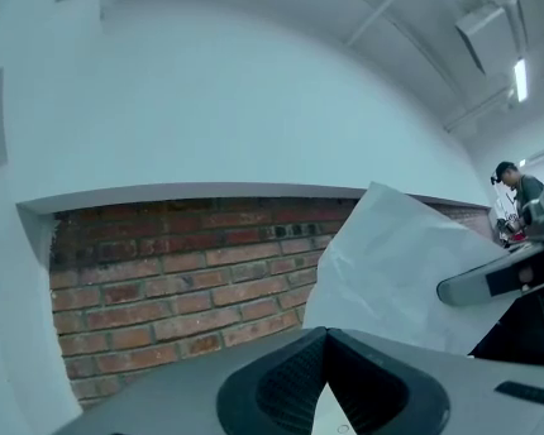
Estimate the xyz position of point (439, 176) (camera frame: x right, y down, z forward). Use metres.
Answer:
(1.318, -0.378, 1.162)

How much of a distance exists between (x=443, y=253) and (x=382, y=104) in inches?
57.71

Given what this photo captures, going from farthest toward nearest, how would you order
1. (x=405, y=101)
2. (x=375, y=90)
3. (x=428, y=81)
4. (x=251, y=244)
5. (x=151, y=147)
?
(x=428, y=81) > (x=405, y=101) > (x=375, y=90) > (x=251, y=244) > (x=151, y=147)

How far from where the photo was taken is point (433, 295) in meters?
0.126

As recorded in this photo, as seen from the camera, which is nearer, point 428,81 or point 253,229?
point 253,229

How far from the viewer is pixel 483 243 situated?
0.336ft

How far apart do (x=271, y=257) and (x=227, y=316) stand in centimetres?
22.8

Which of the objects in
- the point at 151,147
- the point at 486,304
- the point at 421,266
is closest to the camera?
the point at 486,304

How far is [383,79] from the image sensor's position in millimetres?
1451

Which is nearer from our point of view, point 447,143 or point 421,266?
point 421,266

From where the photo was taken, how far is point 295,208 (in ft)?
2.380

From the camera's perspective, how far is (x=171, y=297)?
48.8 centimetres

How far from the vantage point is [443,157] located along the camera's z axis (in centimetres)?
142.1

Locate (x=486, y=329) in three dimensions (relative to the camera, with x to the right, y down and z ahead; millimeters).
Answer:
(181, 96, 82)

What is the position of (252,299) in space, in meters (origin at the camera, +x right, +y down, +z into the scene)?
(-0.066, 0.243, 0.552)

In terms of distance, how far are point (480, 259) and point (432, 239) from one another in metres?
0.050

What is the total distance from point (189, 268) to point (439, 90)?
343.7 cm

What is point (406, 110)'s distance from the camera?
138.0cm

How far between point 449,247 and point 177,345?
61.1cm

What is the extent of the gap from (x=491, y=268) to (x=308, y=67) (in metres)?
1.169

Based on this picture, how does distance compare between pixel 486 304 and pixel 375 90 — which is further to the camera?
pixel 375 90

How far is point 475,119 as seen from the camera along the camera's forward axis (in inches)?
81.90

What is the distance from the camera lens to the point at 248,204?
667 millimetres
